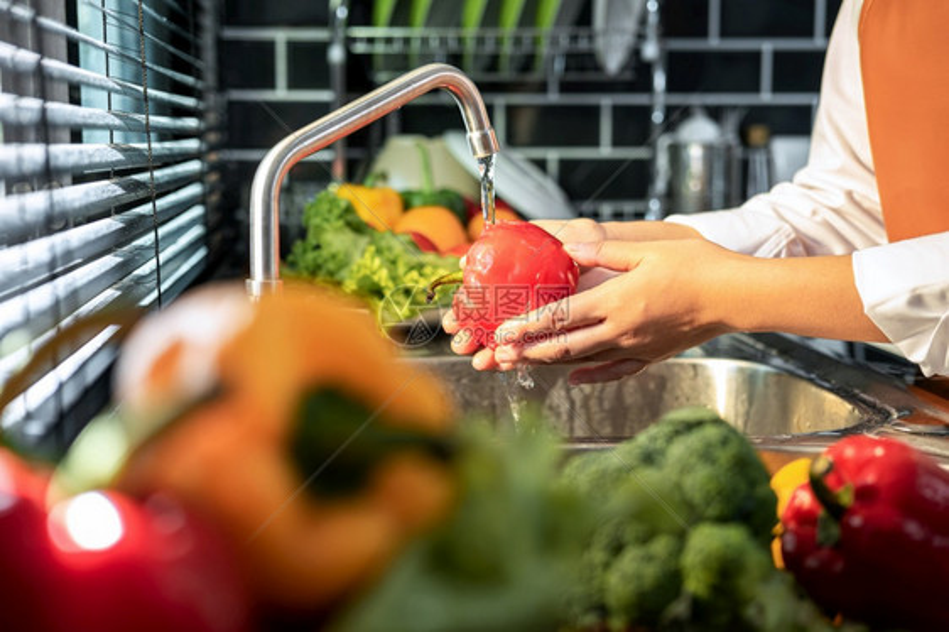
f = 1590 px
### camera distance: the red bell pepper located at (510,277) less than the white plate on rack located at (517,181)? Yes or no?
Yes.

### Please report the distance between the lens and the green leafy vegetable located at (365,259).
1.33 metres.

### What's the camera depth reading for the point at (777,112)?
2.02 metres.

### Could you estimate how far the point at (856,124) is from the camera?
1.27 metres.

